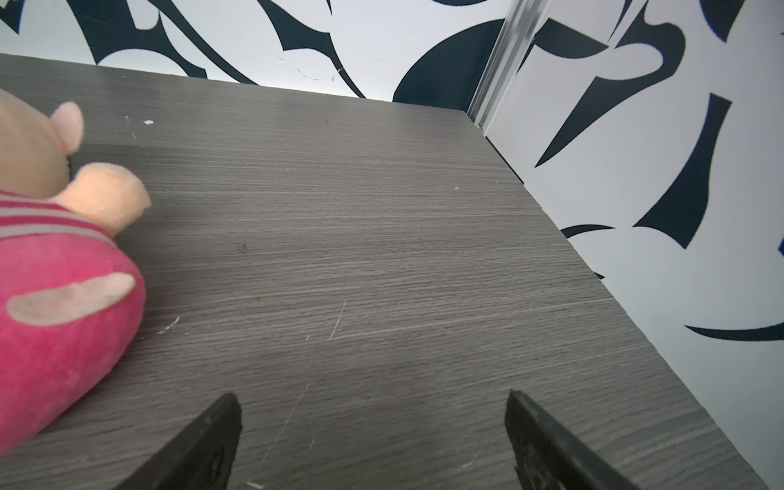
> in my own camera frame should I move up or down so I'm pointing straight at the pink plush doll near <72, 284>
up
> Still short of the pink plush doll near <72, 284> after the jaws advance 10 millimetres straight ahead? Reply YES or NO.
YES
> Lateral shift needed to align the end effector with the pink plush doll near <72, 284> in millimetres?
left: 106
